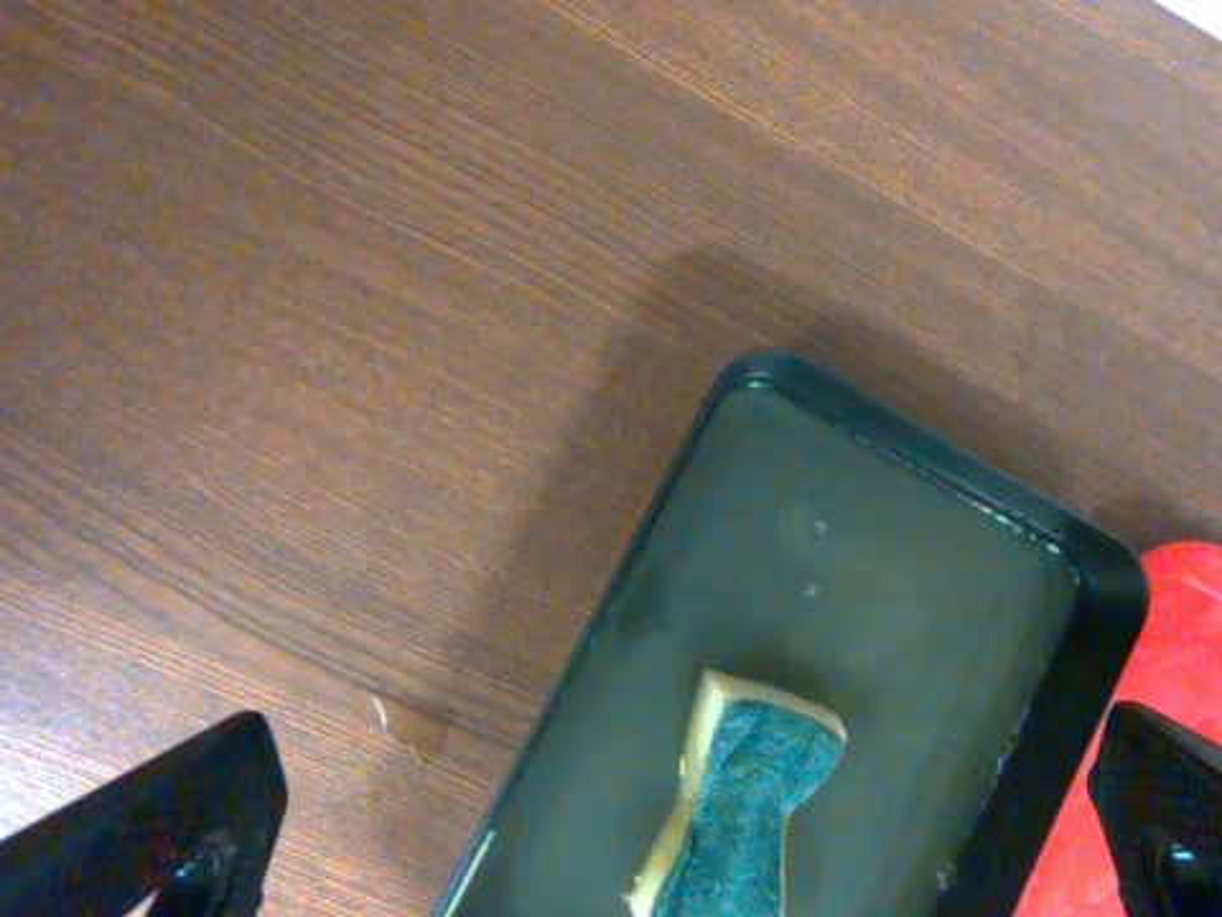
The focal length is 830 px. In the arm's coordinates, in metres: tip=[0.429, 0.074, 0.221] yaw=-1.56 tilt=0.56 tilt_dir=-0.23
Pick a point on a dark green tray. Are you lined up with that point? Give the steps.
Dark green tray: at (854, 571)
Where the gripper would land: (606, 599)
Offset right in the image ≈ 0.100 m
Offset up in the image ≈ 0.010 m
Image right, in the arm's axes = (cos(yaw), sin(yaw)) = (cos(-1.56), sin(-1.56)) = (0.011, -1.000)
Image up, in the arm's axes = (-sin(yaw), cos(yaw)) = (1.000, 0.011)
Move = offset right × image right + offset up × image up = 0.100 × (0.011, -1.000) + 0.010 × (1.000, 0.011) = (0.011, -0.100) m
Goal = tip + move = (0.429, 0.074) + (0.011, -0.100) = (0.440, -0.026) m
Length of the move = √(0.011² + (-0.100)²) = 0.101 m
Lined up (within 0.02 m)? 0.101 ≥ 0.02, so no
